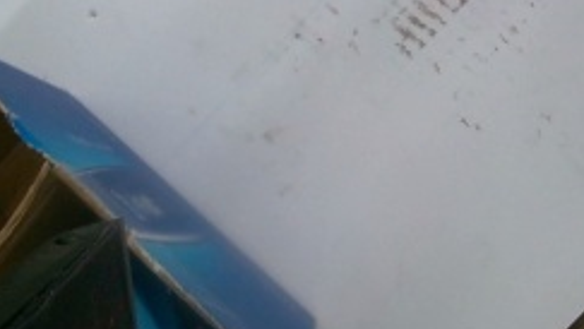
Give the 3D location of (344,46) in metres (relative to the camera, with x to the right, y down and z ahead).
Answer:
(0.039, -0.084, 0.384)

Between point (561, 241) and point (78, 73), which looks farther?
point (78, 73)

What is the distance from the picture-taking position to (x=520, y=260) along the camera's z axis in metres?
0.368

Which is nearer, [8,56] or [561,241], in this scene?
[561,241]

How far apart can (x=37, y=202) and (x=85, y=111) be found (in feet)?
0.521

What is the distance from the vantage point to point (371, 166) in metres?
0.378

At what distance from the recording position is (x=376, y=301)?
37.1 cm

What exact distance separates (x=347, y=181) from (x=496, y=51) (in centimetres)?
14.3

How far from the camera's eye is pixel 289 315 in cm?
32.1

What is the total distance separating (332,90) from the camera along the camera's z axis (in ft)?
1.255

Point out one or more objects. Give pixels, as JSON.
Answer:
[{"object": "box", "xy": [198, 279]}]

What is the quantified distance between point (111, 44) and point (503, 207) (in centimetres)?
30.9

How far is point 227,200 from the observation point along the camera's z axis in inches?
15.00

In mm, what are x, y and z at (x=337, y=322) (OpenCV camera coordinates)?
(33, 116, 371)

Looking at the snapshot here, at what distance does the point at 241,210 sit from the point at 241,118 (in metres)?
0.066

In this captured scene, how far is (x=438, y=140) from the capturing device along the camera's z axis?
1.237ft

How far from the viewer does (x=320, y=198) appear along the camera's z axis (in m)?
0.378
